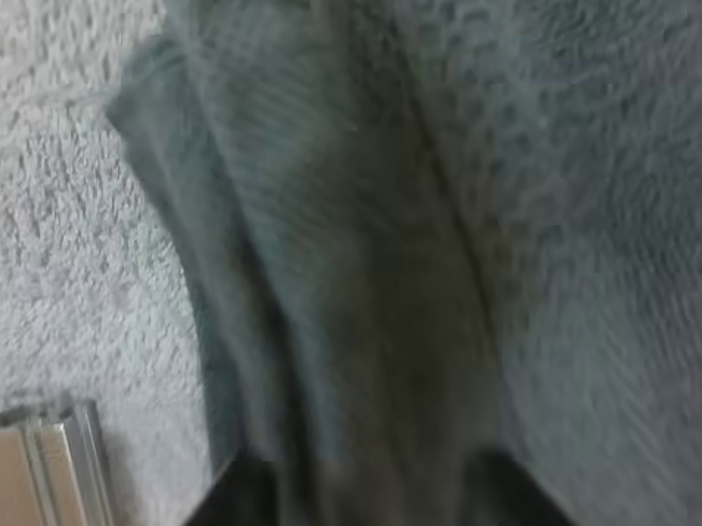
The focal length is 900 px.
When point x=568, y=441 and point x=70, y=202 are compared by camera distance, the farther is point x=70, y=202.
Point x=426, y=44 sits 0.152 metres from the camera.
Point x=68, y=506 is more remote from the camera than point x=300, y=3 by 0.112 metres.
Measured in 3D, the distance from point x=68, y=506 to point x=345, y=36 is 0.175 metres.
